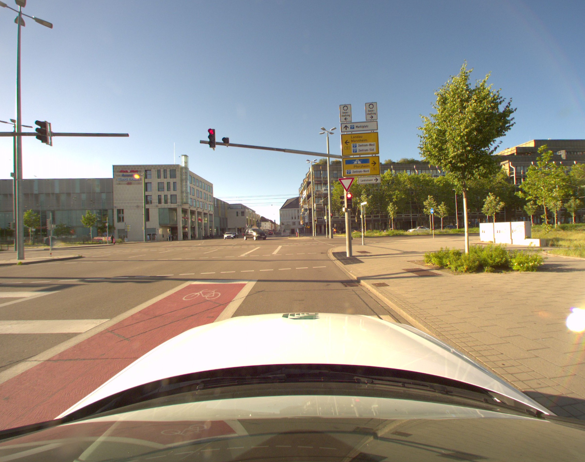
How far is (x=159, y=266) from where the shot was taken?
1001cm

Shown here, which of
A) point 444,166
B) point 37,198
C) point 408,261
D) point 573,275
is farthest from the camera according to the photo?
point 37,198

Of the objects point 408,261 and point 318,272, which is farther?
point 408,261

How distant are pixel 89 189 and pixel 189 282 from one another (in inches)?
3011

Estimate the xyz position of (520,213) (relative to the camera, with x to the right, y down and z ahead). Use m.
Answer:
(70.87, -5.23, 67.18)

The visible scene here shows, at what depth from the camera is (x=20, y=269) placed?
969cm

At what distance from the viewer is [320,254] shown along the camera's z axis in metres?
13.2

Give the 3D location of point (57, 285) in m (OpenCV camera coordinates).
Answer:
(-6.74, 1.54, 6.57)

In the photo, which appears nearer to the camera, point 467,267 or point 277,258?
point 467,267

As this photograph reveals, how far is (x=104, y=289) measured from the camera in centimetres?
604

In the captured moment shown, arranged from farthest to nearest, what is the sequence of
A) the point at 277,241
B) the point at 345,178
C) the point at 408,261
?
the point at 277,241 > the point at 345,178 > the point at 408,261

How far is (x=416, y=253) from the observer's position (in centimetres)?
1129

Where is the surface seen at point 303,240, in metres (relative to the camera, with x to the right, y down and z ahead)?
(1.42, 1.12, 27.56)

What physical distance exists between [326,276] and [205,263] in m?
6.11

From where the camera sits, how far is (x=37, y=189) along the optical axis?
60.6 meters

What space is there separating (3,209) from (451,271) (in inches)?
3818

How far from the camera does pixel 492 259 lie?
6553 mm

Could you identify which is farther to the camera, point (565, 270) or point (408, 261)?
point (408, 261)

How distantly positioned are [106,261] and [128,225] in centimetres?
5741

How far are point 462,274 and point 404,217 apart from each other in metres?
69.5

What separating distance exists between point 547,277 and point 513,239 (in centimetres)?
1204

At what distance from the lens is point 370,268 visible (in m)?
7.98

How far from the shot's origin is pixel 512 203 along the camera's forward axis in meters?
62.6
